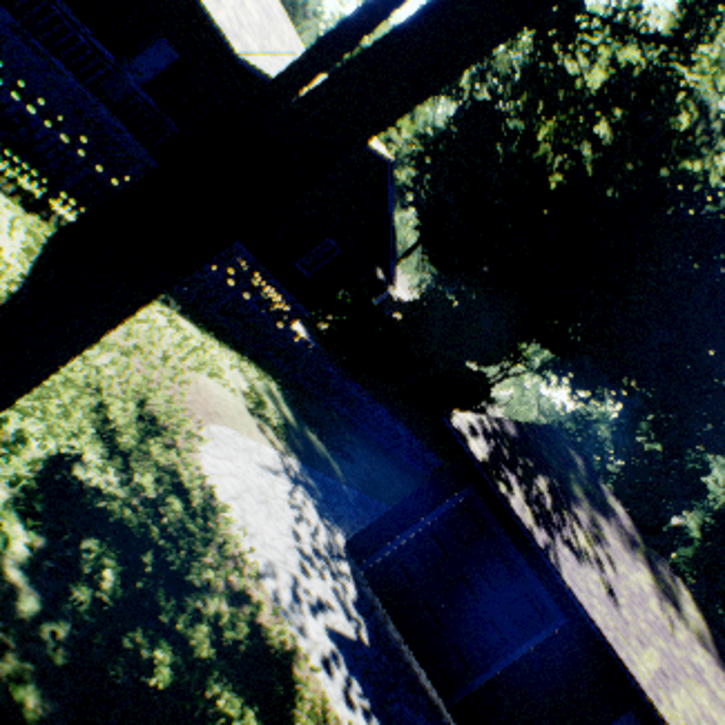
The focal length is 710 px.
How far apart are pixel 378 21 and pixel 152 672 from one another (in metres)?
10.8

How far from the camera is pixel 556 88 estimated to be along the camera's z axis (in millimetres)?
12408

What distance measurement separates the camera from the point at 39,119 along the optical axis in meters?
13.3

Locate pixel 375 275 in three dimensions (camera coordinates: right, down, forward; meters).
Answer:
(1.68, -7.30, 65.01)

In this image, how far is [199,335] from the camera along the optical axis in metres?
17.2

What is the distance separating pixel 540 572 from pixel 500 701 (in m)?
2.66

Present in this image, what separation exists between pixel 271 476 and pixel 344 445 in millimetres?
8394

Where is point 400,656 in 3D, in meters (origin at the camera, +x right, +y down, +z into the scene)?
(0.75, 5.72, 13.31)

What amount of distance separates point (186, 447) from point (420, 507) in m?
5.43

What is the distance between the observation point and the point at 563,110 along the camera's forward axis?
1313cm

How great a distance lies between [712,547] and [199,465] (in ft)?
144

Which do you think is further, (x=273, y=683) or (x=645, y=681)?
(x=645, y=681)

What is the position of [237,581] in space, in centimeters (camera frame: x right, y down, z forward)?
(-162, 297, 974)

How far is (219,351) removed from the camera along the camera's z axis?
57.9 ft

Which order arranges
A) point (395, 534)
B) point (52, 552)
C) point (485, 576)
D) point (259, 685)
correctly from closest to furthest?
point (52, 552)
point (259, 685)
point (485, 576)
point (395, 534)

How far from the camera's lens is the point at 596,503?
55.4 ft

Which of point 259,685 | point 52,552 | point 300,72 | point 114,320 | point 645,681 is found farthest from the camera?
point 300,72

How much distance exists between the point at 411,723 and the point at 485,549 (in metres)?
4.04

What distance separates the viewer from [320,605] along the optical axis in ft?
38.4

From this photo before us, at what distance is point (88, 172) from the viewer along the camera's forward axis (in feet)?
47.0

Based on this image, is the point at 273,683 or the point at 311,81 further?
the point at 311,81

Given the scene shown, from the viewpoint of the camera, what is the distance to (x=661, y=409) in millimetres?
45078
